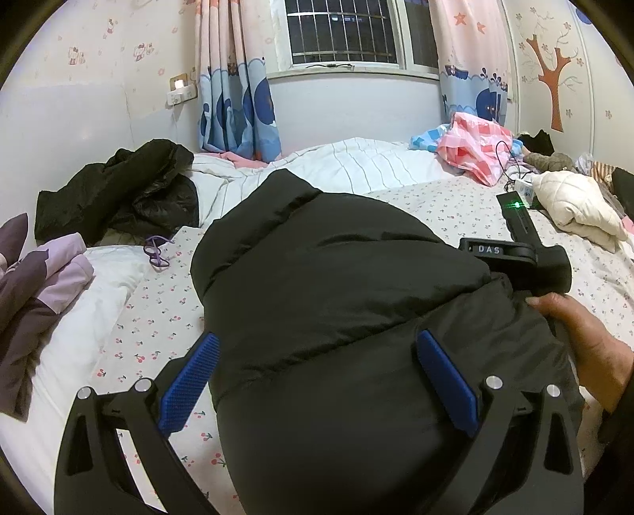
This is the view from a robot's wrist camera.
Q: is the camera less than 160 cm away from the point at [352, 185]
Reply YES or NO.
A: YES
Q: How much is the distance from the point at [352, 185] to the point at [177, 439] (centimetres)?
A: About 72.8 cm.
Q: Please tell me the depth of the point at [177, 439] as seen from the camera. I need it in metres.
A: 0.170 m.
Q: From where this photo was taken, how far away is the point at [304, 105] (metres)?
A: The camera is 0.937 m from the point at [304, 105].
